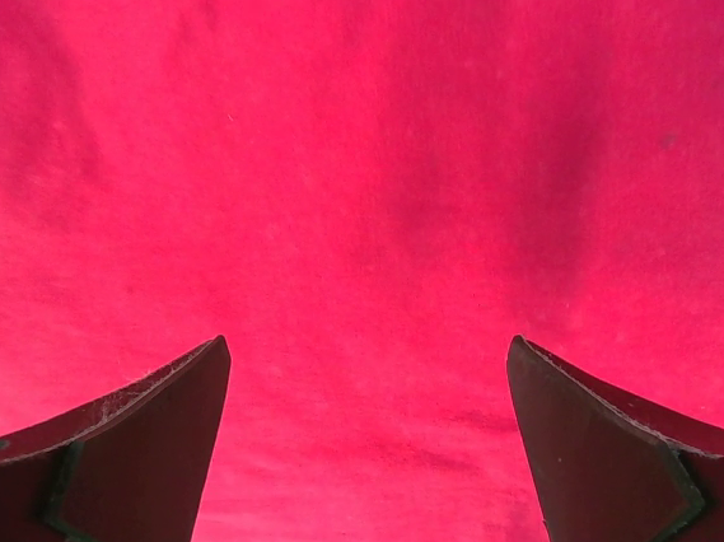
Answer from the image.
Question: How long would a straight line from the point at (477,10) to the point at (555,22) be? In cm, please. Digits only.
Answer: 2.5

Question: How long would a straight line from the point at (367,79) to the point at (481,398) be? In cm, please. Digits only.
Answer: 13.6

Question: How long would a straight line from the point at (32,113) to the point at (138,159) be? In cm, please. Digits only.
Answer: 4.8

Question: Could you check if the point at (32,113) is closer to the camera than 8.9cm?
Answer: No.

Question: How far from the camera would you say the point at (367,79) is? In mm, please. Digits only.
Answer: 176

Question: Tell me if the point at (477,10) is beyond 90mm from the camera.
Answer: Yes.

